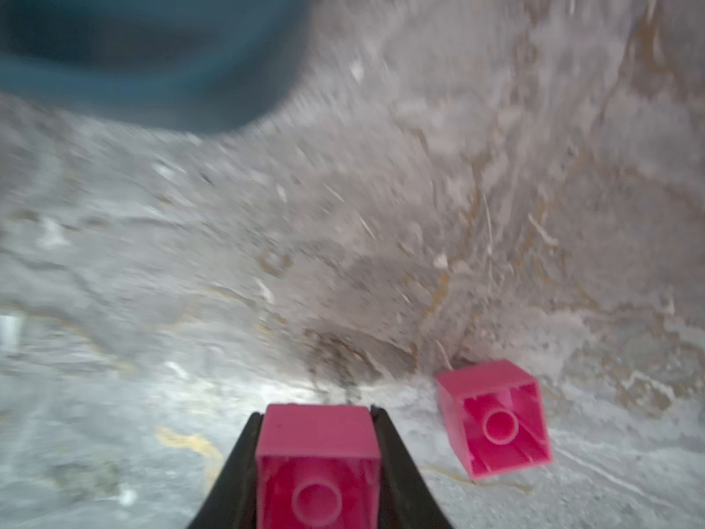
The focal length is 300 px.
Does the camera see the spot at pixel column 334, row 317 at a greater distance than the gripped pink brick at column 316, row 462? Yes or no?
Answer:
yes
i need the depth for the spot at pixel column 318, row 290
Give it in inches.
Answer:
around 5.3in
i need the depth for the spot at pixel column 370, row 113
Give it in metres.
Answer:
around 0.130m
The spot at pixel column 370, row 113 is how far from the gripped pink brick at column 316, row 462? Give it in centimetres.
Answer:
around 12.2cm
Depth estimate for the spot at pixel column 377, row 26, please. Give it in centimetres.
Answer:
around 12.7cm
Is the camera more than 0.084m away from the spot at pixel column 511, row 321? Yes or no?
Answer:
yes
